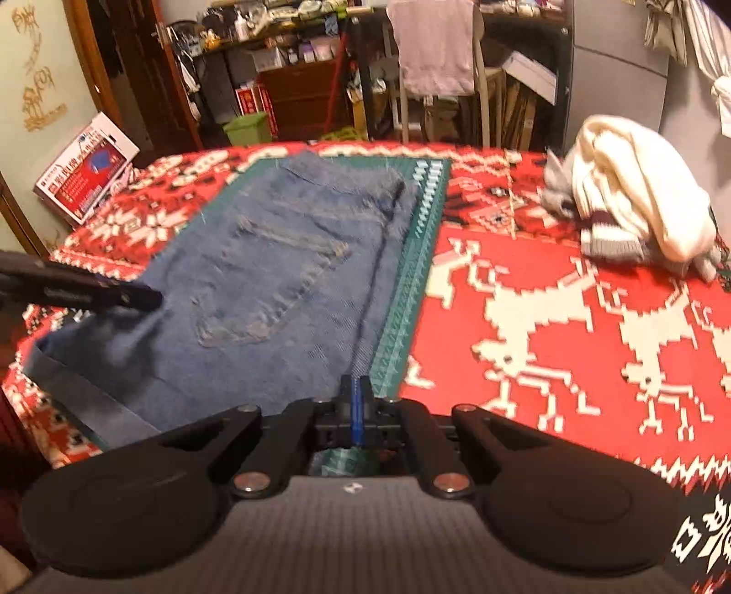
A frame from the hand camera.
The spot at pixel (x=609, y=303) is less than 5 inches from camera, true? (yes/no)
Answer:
No.
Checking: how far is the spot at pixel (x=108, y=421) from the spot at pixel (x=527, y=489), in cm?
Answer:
The spot at pixel (x=108, y=421) and the spot at pixel (x=527, y=489) sit about 25.4 centimeters from each other.
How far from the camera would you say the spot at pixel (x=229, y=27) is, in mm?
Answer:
From the viewpoint of this photo, the spot at pixel (x=229, y=27) is 1448 millimeters away.
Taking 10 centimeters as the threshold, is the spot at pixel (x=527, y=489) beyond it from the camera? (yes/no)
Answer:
No.
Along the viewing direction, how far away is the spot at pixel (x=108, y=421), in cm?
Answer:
The estimated depth of the spot at pixel (x=108, y=421) from the camera is 18.6 centimeters.
